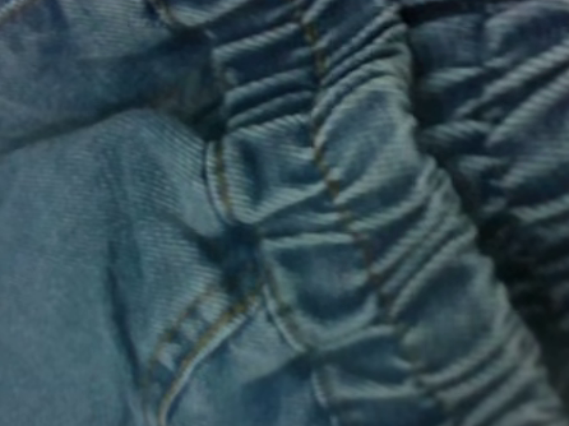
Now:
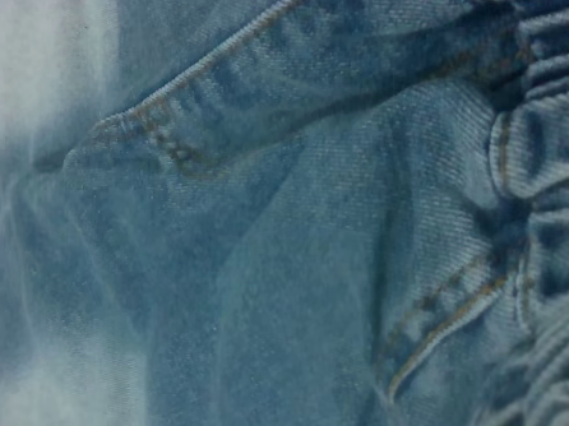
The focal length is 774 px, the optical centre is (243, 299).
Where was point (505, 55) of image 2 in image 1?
[205, 85]
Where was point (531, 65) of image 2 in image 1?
[227, 92]
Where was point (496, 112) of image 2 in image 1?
[206, 141]
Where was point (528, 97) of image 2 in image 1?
[232, 125]
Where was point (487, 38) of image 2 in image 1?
[192, 70]
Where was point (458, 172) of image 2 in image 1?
[175, 201]
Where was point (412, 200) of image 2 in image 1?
[137, 227]
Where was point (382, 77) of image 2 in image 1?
[99, 103]
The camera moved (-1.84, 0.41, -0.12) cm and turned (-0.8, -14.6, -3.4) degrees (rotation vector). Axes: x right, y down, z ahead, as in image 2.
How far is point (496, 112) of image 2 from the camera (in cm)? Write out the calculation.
Same point in image 1: (206, 141)
Lens distortion: small
Without the rotation = (206, 141) rotated by (0.8, 14.6, 3.4) degrees = (416, 130)
Shift in x = 416 - 496 = -80 px
Pixels from centre = 416 - 243 = 173 px
Depth = (focal length * move right - pixels from centre * move ahead) / shift = (774 * (-1.84) - 173 * (-0.12)) / (-80) = (-1424.16 - (-20.76)) / (-80) = -1403.4 / (-80) = 17.5 cm
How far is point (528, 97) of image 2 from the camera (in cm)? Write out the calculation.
Same point in image 1: (232, 125)
Lens distortion: small
Without the rotation = (232, 125) rotated by (0.8, 14.6, 3.4) degrees = (444, 114)
Shift in x = 444 - 528 = -84 px
Pixels from centre = 444 - 243 = 201 px
Depth = (focal length * move right - pixels from centre * move ahead) / shift = (774 * (-1.84) - 201 * (-0.12)) / (-84) = (-1424.16 - (-24.12)) / (-84) = -1400.04 / (-84) = 16.7 cm
